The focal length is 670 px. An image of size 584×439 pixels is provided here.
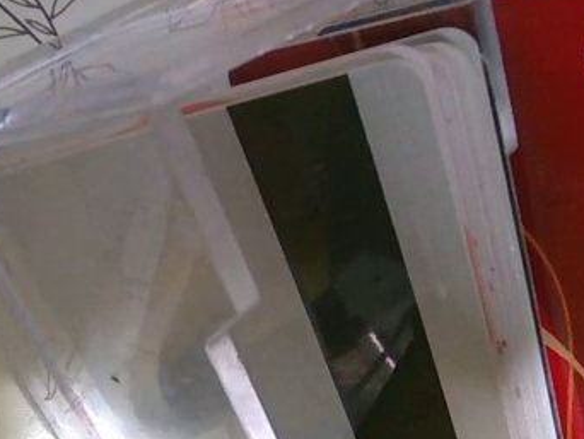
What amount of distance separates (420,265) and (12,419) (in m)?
0.066

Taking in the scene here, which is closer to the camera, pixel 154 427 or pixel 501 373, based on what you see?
pixel 501 373

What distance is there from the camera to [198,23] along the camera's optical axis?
0.098 metres

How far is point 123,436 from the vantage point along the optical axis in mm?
106

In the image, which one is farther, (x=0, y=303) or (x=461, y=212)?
(x=0, y=303)

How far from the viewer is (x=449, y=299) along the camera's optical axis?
2.84 inches

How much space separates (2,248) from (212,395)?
0.120 feet

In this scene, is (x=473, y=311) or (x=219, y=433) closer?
(x=473, y=311)

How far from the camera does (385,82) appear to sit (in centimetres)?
6.1

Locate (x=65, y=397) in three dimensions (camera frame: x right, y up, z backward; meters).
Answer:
(-0.036, -0.028, -0.100)

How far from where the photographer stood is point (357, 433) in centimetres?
8.6

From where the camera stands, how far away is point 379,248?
71mm

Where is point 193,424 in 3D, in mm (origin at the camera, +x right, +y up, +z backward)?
(-15, -31, -97)

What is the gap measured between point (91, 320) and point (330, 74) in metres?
0.054

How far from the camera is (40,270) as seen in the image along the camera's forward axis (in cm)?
9.2

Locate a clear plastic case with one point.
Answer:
[161, 339]

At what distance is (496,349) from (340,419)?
0.023 m

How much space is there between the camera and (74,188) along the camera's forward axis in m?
0.084
